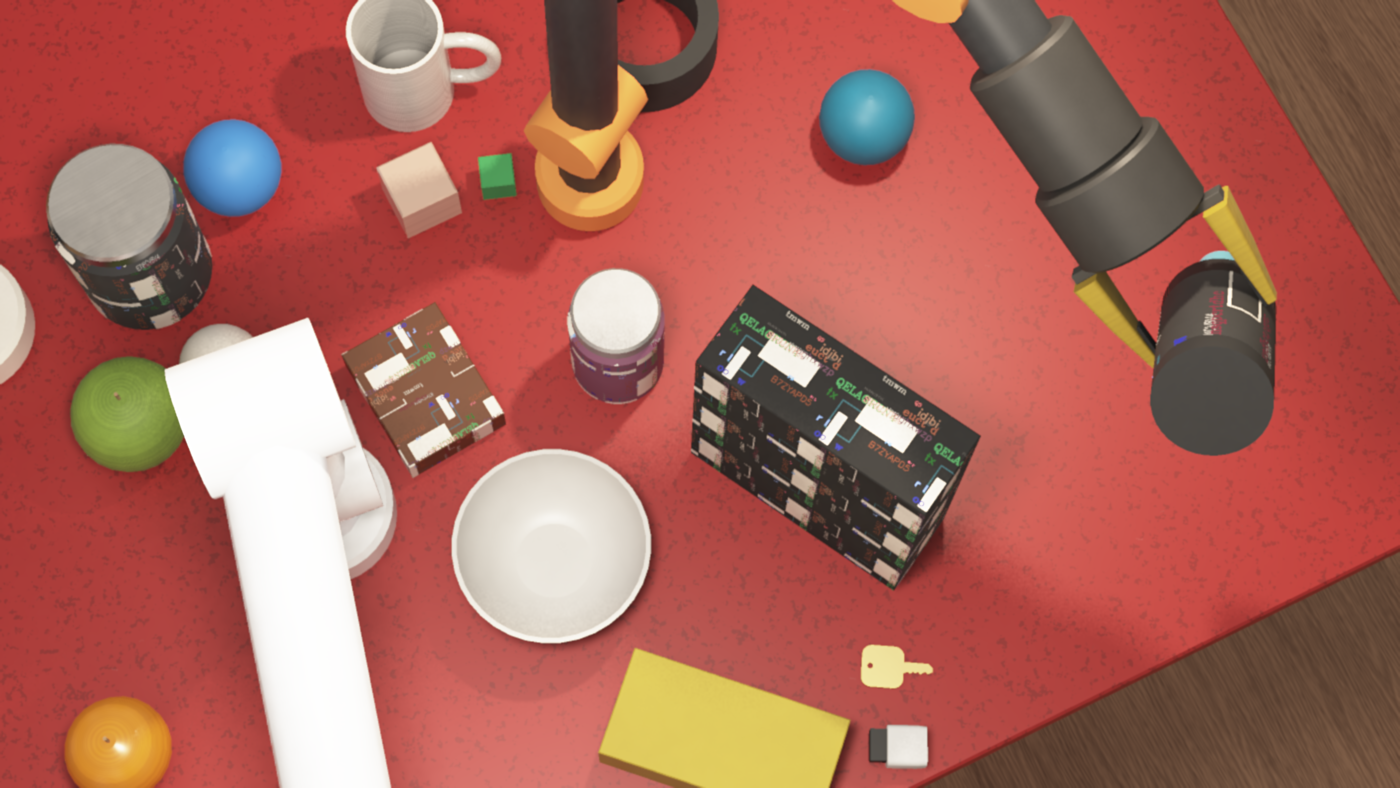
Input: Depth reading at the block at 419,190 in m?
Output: 1.70
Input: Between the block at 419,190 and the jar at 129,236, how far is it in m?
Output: 0.21
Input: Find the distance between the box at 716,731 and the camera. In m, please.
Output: 1.59
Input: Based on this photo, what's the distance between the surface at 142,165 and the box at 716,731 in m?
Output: 0.52
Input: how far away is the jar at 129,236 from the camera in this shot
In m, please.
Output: 1.59
